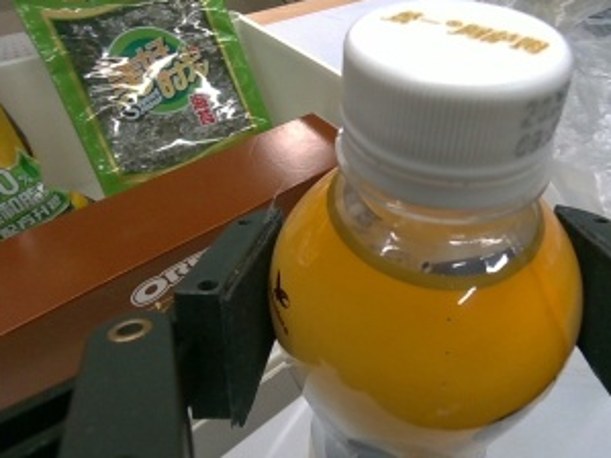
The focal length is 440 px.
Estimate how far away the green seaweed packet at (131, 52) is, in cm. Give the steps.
Real size ~ 10.3 cm
Edge pixels: (55, 85), (226, 12)
Size in the image = sqrt((226 - 55)**2 + (85 - 12)**2) = 186 px
Depth = focal length * real size / size in the image = 440 * 10.3 / 186 = 24.4 cm
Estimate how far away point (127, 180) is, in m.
0.243
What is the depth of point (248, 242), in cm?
8.3
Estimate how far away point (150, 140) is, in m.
0.250
